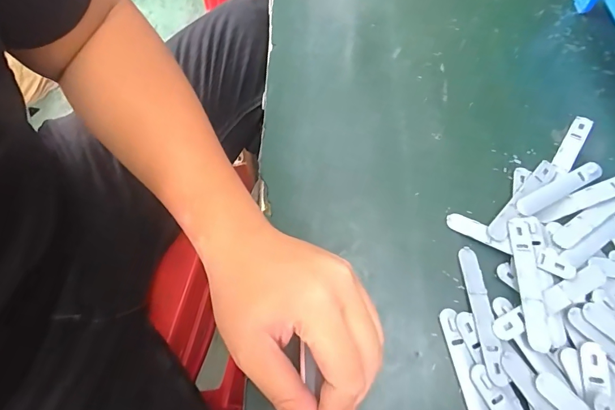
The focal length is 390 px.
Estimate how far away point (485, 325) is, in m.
0.286
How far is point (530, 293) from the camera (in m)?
0.291
